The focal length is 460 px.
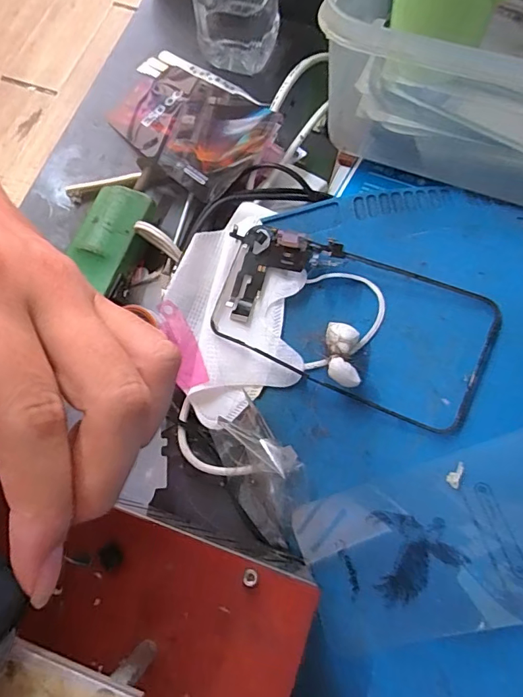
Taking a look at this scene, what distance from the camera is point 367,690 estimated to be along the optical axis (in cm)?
22.5

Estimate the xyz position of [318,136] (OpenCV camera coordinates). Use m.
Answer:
(0.045, -0.168, 0.366)

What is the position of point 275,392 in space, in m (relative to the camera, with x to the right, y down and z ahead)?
(0.008, 0.026, 0.271)

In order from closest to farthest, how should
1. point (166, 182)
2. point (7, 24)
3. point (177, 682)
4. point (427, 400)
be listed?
point (177, 682) < point (427, 400) < point (166, 182) < point (7, 24)

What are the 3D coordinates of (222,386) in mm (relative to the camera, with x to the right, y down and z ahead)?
(-24, 23, 277)

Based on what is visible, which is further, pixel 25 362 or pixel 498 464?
pixel 498 464

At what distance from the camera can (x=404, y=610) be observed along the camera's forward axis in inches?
8.97

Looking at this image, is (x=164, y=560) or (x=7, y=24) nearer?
(x=164, y=560)

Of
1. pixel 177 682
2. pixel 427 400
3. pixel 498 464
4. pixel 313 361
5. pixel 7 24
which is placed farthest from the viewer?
pixel 7 24

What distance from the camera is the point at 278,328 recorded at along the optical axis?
27.6 centimetres

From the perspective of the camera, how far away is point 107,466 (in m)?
0.143

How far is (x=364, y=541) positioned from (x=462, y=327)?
123mm

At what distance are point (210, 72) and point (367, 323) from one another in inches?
10.44

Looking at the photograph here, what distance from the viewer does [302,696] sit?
9.37 inches

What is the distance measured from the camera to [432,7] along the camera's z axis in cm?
23.8

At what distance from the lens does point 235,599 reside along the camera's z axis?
0.193 m

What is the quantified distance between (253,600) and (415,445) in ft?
0.354

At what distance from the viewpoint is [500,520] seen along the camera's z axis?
211mm

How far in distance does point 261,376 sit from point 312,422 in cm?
4.0

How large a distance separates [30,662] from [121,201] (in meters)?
0.258

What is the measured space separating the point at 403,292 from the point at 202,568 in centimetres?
17.1

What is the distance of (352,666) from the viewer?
0.233m
